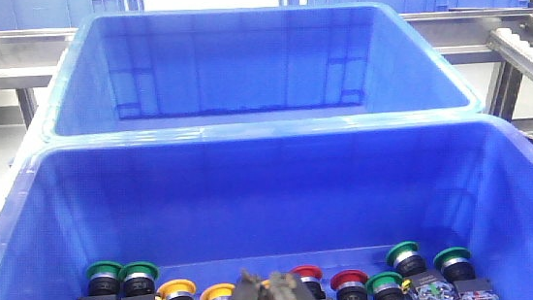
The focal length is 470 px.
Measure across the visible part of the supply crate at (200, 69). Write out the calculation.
Actual span ≈ 43.1 cm
Edge pixels: (54, 82), (445, 62)
Span in the image = sqrt((445 - 54)^2 + (82 - 62)^2) = 392 px
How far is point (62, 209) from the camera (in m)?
0.422
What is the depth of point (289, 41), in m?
0.708
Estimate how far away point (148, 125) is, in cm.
73.0
